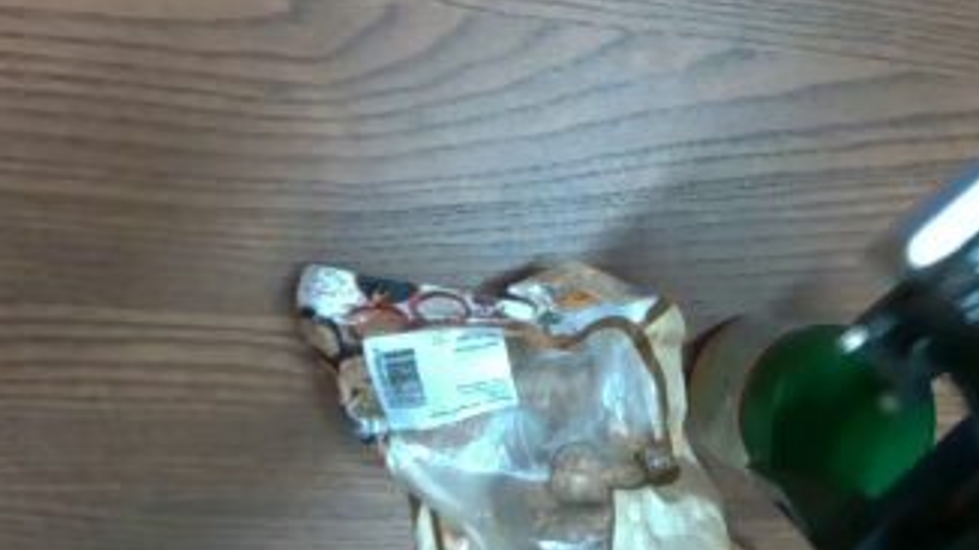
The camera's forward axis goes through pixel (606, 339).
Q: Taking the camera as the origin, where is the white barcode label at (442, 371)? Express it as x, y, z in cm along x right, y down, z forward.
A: (-5.7, 1.1, 34.6)
